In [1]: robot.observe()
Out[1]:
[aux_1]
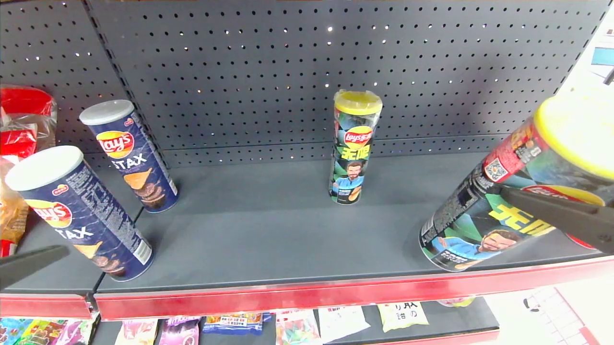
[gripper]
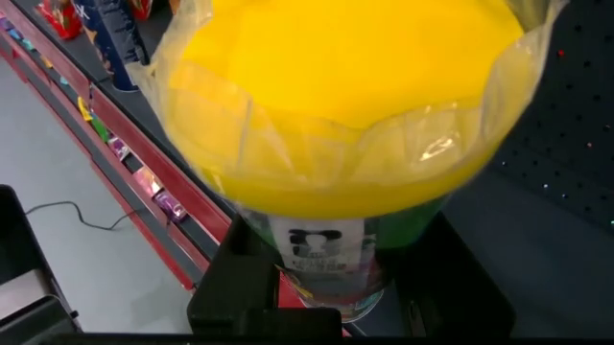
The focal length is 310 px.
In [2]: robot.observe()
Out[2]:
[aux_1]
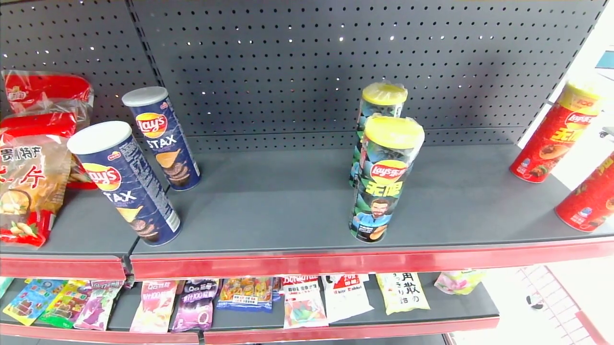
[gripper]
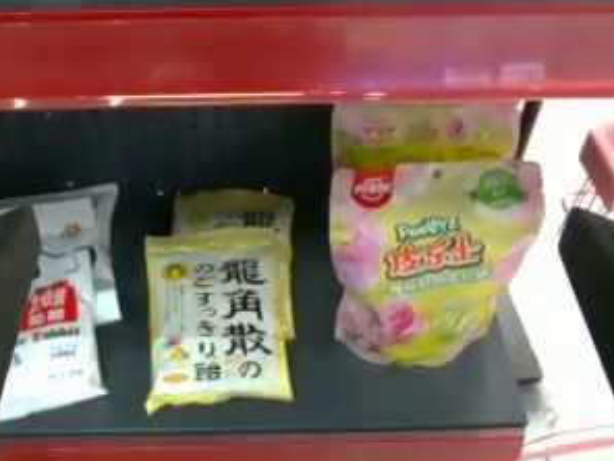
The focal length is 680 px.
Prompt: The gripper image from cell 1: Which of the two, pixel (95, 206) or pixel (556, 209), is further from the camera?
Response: Pixel (95, 206)

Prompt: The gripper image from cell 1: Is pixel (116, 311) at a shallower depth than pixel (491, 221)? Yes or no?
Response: No

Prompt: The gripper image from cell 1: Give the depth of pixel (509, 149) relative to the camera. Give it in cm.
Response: 39.5 cm

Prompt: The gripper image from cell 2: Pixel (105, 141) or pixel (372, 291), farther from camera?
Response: Pixel (105, 141)

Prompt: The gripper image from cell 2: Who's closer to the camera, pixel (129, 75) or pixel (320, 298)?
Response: Pixel (129, 75)

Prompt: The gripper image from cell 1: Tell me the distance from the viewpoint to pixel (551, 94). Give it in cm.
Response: 33.6 cm

